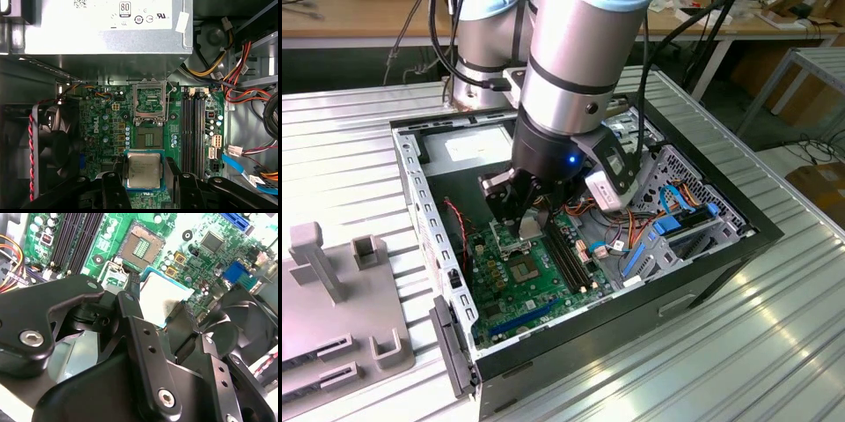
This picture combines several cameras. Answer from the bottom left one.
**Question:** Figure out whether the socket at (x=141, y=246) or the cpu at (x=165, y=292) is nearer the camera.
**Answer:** cpu

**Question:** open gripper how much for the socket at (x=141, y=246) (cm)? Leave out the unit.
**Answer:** 4.0

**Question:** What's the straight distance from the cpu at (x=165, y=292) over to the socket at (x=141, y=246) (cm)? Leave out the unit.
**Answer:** 11.1

